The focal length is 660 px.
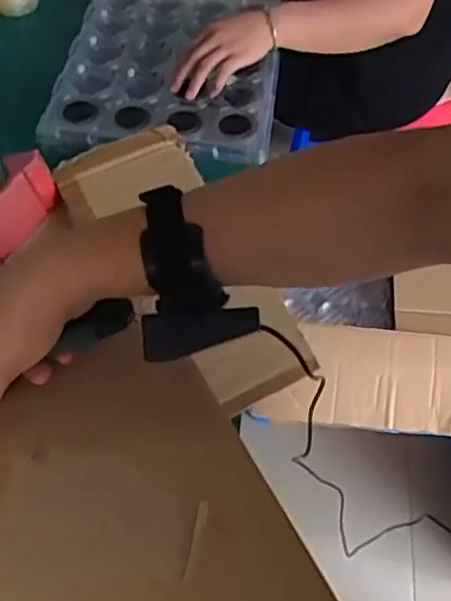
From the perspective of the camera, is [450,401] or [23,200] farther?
[450,401]

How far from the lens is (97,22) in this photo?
3.255ft

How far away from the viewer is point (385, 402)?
105.2cm

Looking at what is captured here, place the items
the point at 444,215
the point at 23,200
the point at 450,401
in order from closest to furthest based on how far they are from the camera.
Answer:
the point at 444,215 < the point at 23,200 < the point at 450,401

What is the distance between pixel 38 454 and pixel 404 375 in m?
0.77

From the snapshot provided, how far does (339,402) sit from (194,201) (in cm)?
73.7

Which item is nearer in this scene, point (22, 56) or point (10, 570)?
point (10, 570)

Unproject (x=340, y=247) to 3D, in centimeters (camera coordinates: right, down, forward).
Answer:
(6.7, -3.1, 37.2)

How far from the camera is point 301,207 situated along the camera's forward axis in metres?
0.36

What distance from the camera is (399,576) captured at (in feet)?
3.92

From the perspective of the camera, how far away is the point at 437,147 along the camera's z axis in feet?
1.11

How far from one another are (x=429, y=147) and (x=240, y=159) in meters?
0.53

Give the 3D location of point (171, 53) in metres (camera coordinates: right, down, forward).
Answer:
(-0.079, -0.370, 0.978)

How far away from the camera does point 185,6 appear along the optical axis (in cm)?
103.3

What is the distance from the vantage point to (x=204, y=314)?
1.302ft

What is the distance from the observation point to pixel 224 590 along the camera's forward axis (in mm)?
366

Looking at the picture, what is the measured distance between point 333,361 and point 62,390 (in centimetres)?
70.6

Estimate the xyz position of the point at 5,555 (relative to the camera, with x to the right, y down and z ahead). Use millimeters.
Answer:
(-115, 134, 365)

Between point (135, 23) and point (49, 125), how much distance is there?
25.3 centimetres

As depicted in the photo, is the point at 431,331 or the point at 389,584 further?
the point at 389,584

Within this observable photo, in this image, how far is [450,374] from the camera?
1050mm

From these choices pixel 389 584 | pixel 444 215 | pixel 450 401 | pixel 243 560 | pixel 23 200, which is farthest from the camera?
pixel 389 584

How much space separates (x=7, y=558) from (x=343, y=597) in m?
0.97
